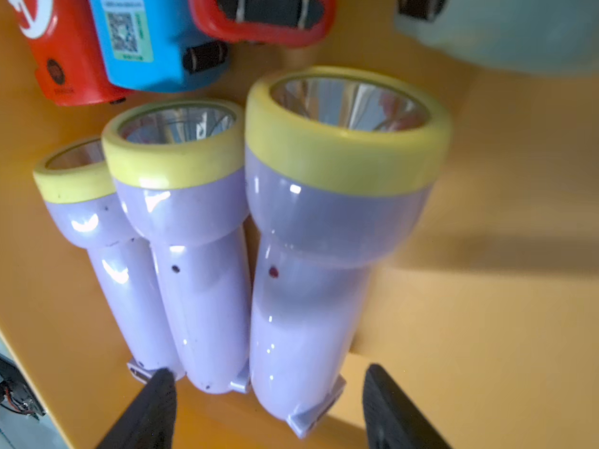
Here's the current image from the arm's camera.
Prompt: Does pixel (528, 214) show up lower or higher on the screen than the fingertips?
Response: higher

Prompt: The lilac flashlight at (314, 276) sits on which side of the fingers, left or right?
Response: right

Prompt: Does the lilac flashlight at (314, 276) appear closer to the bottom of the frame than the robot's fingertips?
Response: no

